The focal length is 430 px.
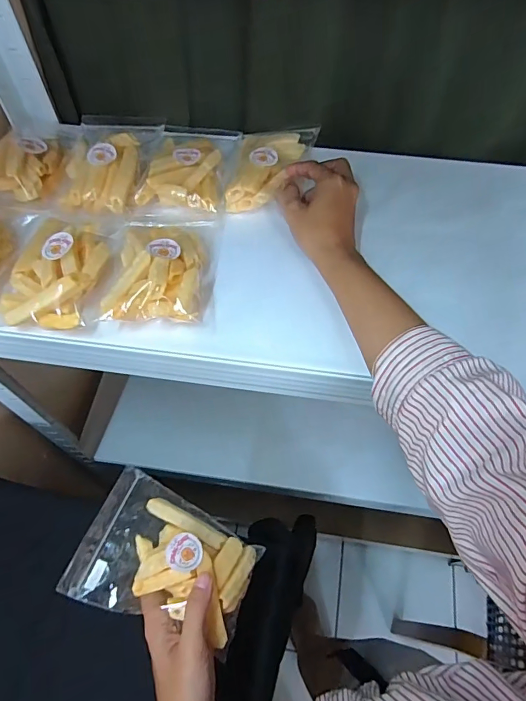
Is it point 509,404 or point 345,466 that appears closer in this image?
point 509,404

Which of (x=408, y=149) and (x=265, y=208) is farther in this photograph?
(x=408, y=149)

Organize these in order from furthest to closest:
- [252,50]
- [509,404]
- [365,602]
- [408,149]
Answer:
[365,602]
[408,149]
[252,50]
[509,404]

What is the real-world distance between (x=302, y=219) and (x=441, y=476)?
24.2 centimetres

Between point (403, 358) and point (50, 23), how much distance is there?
48.2 cm

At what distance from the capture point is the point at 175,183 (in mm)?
428

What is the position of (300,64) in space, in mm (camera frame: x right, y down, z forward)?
(38, -292, 442)

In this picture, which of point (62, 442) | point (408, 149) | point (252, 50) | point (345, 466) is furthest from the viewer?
point (345, 466)

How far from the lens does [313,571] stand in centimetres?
116.4

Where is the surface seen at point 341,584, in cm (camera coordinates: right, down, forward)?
(21.5, 64.3, 115.5)

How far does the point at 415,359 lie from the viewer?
30.4cm

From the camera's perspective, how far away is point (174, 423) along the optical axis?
823 millimetres

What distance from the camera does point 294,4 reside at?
0.406 metres

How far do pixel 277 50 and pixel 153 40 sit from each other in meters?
0.129

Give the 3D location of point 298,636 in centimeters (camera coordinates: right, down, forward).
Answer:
(9.0, 72.5, 106.4)

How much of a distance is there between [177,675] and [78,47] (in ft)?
1.913

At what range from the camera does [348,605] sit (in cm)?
113.3

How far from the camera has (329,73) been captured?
45.0 centimetres

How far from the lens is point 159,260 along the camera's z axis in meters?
0.370

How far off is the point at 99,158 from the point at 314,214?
23.3 cm

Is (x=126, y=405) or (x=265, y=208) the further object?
(x=126, y=405)

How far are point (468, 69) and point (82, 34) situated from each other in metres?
0.394

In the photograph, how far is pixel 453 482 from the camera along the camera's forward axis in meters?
0.270
